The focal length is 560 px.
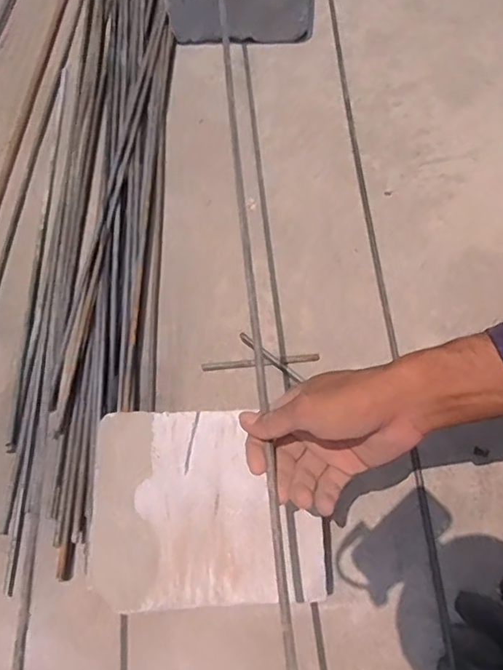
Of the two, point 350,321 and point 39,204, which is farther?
point 39,204

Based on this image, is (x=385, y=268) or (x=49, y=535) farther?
(x=385, y=268)

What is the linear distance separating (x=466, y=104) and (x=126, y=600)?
2.401 ft

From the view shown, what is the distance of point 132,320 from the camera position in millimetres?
652

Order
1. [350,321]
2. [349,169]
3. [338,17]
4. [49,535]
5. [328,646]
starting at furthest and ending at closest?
[338,17], [349,169], [350,321], [49,535], [328,646]

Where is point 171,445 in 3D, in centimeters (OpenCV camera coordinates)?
(-7.1, 9.9, 50.5)

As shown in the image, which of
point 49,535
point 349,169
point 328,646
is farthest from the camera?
point 349,169

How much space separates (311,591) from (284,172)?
0.512 metres

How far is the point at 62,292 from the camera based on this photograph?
68.1cm

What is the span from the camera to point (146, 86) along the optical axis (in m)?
0.800

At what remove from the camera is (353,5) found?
85.1cm

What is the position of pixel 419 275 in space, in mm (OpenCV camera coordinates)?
(200, -71, 650)

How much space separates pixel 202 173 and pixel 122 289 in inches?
7.61

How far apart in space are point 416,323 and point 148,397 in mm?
315

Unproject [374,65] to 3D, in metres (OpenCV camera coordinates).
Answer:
(0.178, -0.390, 0.796)

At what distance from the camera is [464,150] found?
71.3 centimetres

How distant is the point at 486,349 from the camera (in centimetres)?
35.2

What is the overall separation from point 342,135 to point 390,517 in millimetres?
493

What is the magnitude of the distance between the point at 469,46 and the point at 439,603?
2.434 feet

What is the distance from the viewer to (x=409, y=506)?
556 millimetres

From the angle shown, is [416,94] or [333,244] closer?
[333,244]

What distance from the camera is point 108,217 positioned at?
712 millimetres

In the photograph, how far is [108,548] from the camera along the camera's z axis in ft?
1.553
